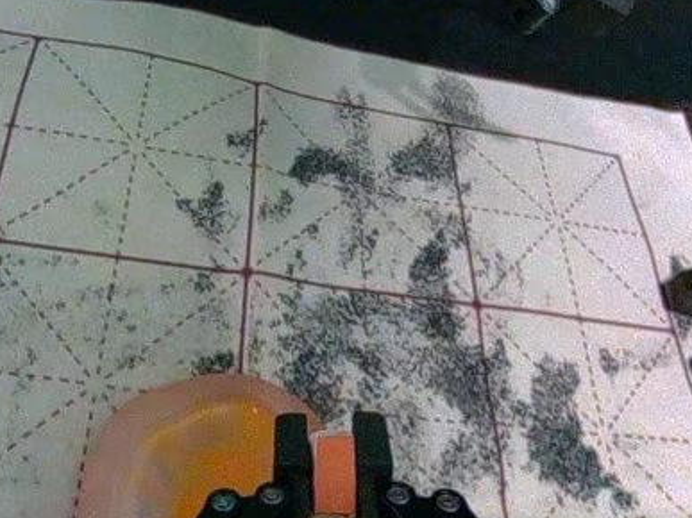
From where the picture was taken, the surface at (319, 272) is about 28.6 centimeters away.
The surface at (319, 272) and the surface at (401, 367) sit about 4.9 centimeters from each other.
In the depth comparison of the surface at (244, 383) and the surface at (675, 383), the closer one is the surface at (244, 383).
Straight-line distance, the surface at (215, 329) to the surface at (528, 270): 14.4 centimeters.
Subtracting the depth of the surface at (401, 367) from that of the surface at (528, 270) gives 4.4 centimeters.
From the lens, the surface at (435, 342) is about 28.8 centimeters away.
From where the picture was taken, the surface at (215, 329) is about 26.1 centimeters away.
Between the surface at (244, 383) and the surface at (435, 342), the distance is 8.5 centimeters.
